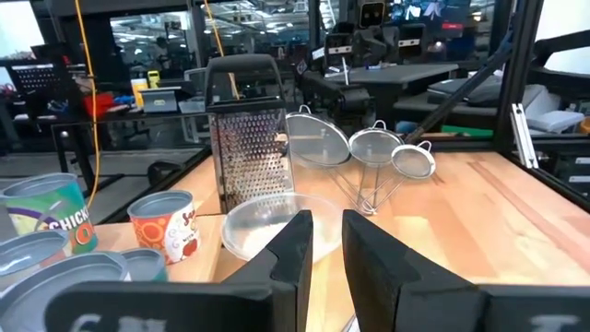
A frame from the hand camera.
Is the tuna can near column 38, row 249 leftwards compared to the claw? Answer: Yes
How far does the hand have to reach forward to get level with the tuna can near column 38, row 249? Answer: Around 11.9 cm forward.
